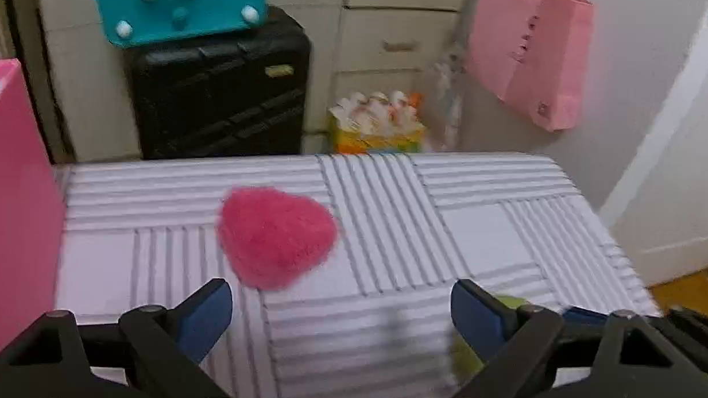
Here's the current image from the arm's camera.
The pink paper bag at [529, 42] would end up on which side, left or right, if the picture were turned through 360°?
Right.
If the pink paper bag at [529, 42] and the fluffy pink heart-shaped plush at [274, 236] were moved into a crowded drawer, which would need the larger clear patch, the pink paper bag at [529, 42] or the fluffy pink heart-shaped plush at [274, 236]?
The pink paper bag.
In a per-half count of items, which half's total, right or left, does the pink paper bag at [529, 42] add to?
Right.
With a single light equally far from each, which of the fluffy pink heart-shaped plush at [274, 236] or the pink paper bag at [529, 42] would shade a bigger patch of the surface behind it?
The pink paper bag.
